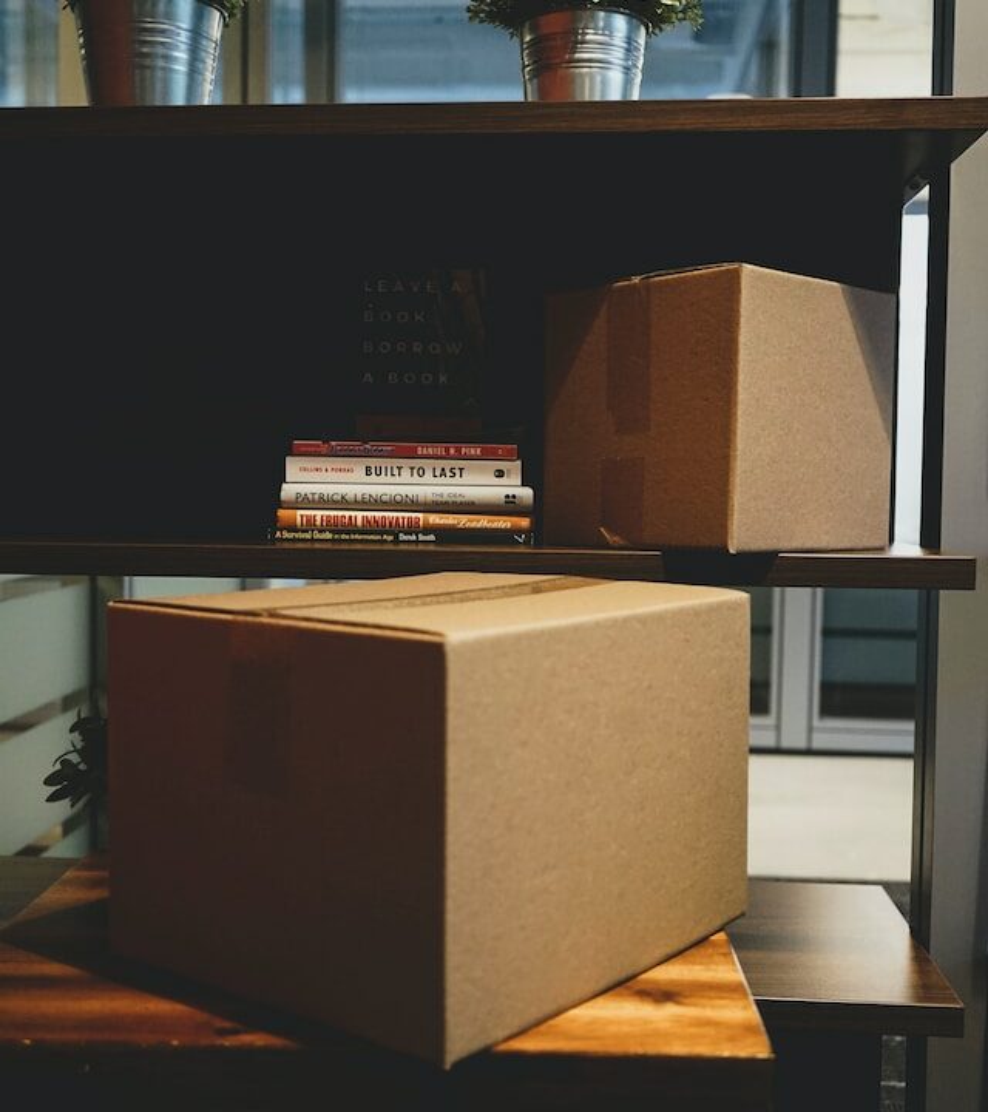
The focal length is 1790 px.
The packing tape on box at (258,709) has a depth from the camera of 4.0 feet.
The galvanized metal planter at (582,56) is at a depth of 5.1 feet.
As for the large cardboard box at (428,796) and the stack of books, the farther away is the stack of books.
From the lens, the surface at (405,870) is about 3.8 feet away.
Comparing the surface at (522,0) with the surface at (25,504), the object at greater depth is the surface at (25,504).
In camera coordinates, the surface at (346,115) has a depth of 4.8 feet.
